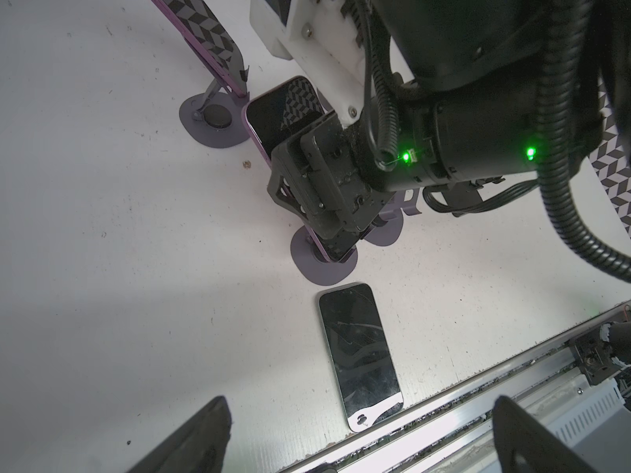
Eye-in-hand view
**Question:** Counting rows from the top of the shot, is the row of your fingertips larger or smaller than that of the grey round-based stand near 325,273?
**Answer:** larger

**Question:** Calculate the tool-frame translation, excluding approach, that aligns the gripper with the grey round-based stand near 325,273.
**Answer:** 0.030 m to the left; 0.084 m down

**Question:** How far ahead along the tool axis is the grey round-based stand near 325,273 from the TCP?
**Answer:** ~0.225 m

